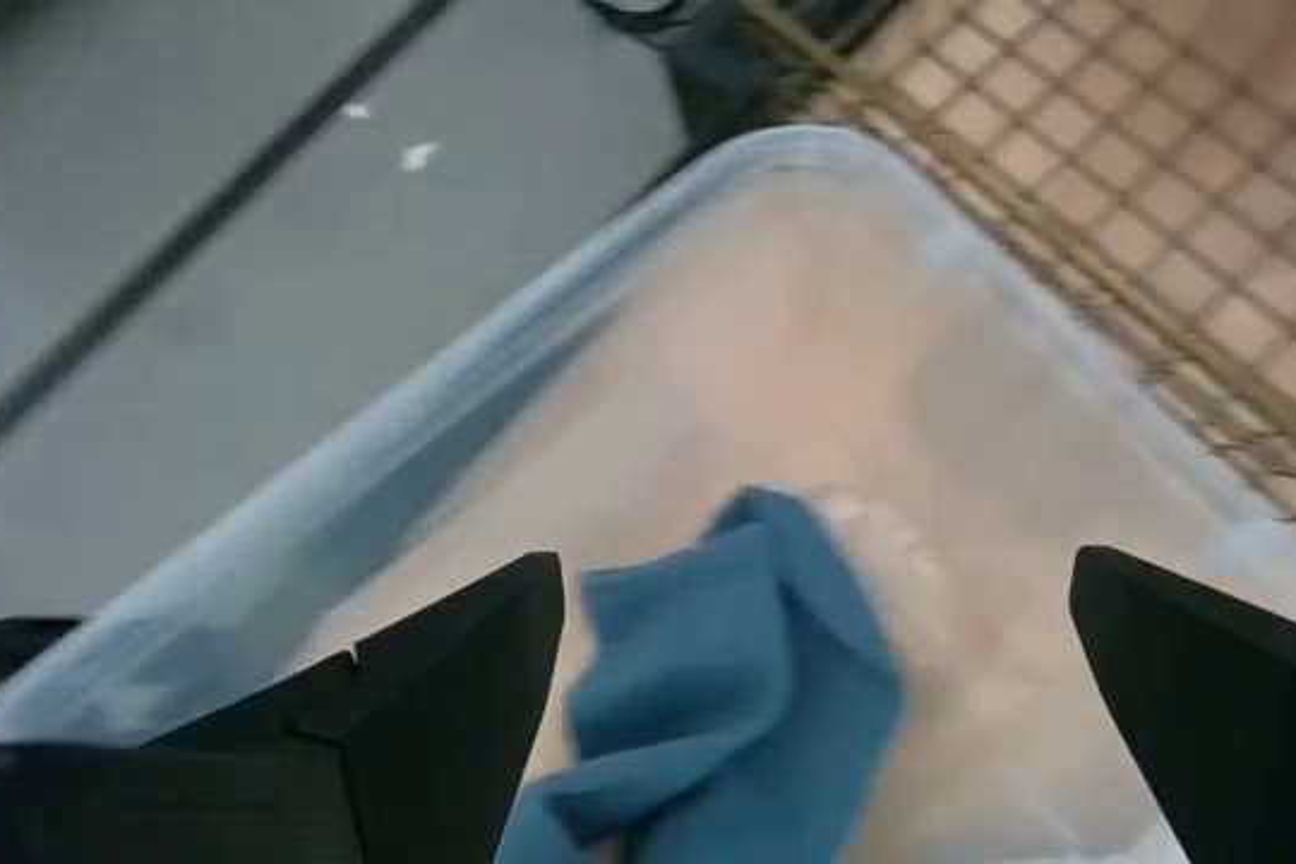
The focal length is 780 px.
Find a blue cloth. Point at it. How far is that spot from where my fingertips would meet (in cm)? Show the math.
Where the fingertips would meet: at (812, 575), depth ≈ 11.0 cm
Blue cloth: at (735, 673), depth ≈ 26.5 cm
Ahead = object depth − fingertip depth = 26.5 − 11.0 = 15.5 cm
Right of the fingertips ≈ -1.2 cm
Down from the fingertips ≈ 6.1 cm
Distance = √(ahead² + right² + down²) = √(15.5² + (-1.2)² + 6.1²) = 16.7 cm
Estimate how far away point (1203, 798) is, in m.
0.081
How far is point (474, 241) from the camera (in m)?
1.289
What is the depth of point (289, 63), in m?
1.433
